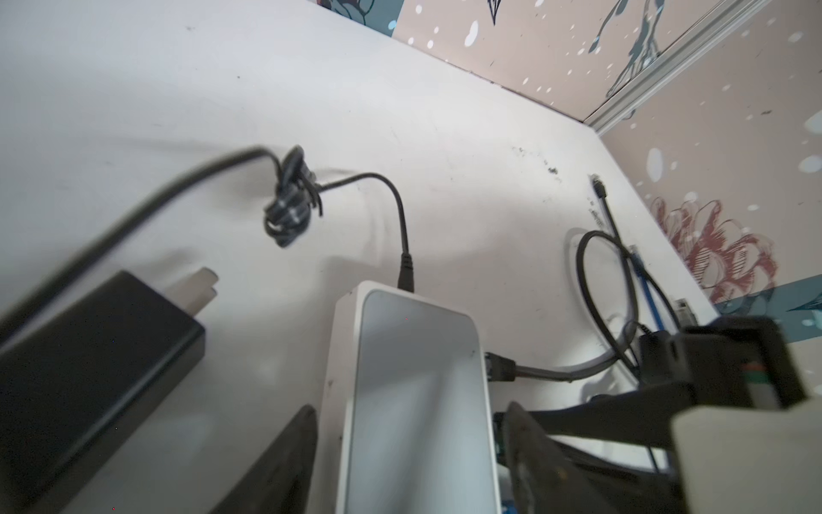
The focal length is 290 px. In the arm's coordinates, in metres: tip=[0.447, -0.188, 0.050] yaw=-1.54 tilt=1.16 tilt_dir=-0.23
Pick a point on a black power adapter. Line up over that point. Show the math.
Black power adapter: pixel (89, 369)
Spot straight below the gripper: (391, 421)
Gap right in the picture ≈ -0.081 m
Gap up in the picture ≈ 0.004 m
Picture right, in the arm's axes = (cos(yaw), sin(yaw)) = (cos(-1.54), sin(-1.54)) = (0.031, -1.000)
Picture up, in the arm's axes = (-sin(yaw), cos(yaw)) = (1.000, 0.031)
Move = gap right * picture right + gap up * picture up = -0.081 * (0.031, -1.000) + 0.004 * (1.000, 0.031) = (0.001, 0.081) m
Target = tip + move = (0.447, -0.188) + (0.001, 0.081) = (0.448, -0.107) m
Distance to move = sqrt(0.001^2 + 0.081^2) = 0.081 m
Lined up to begin with (within 0.02 m)? 0.081 >= 0.02, so no
